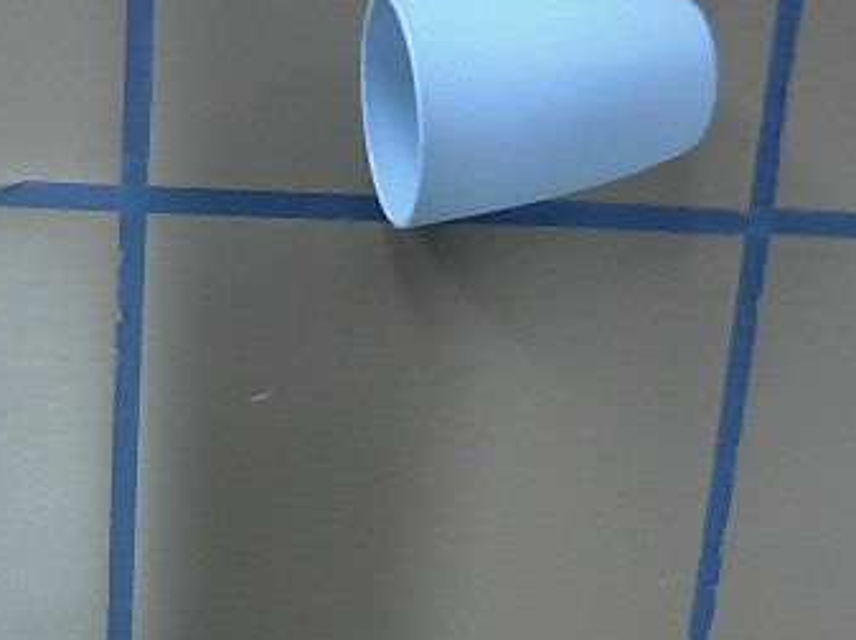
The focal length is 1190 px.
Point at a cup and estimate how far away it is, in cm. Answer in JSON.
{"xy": [514, 95], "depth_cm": 37.1}
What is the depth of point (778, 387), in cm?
47.1
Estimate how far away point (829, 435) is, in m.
0.477
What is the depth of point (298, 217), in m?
0.446
